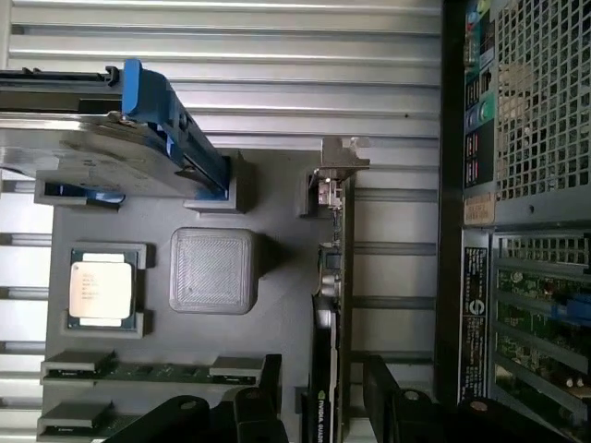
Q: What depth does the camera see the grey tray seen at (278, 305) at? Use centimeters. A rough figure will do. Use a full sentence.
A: The grey tray seen at (278, 305) is at a depth of 26 cm.
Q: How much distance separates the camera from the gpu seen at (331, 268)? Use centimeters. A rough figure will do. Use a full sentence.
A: The camera is separated from the gpu seen at (331, 268) by 19 cm.
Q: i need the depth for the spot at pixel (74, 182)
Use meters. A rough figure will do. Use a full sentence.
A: The range from the camera to the spot at pixel (74, 182) is 0.21 m.
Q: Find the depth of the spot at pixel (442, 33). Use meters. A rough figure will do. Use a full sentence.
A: The estimated depth of the spot at pixel (442, 33) from the camera is 0.25 m.
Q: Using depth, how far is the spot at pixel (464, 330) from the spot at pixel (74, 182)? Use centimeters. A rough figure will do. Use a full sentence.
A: The distance from the spot at pixel (464, 330) to the spot at pixel (74, 182) is 27 cm.
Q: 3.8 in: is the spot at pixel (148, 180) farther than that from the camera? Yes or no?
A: Yes
